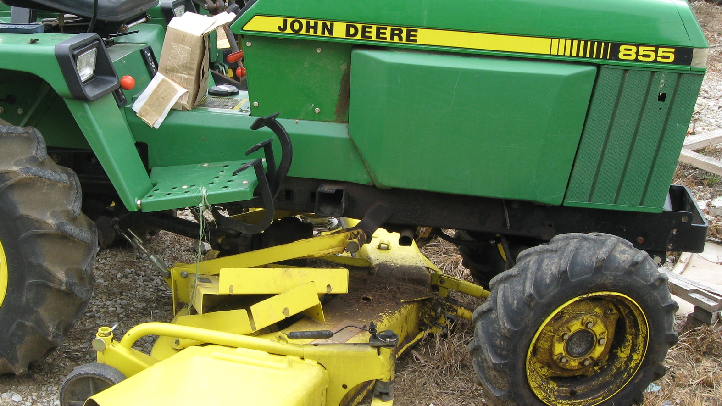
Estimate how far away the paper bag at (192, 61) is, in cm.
287.1
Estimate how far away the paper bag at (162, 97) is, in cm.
282.6
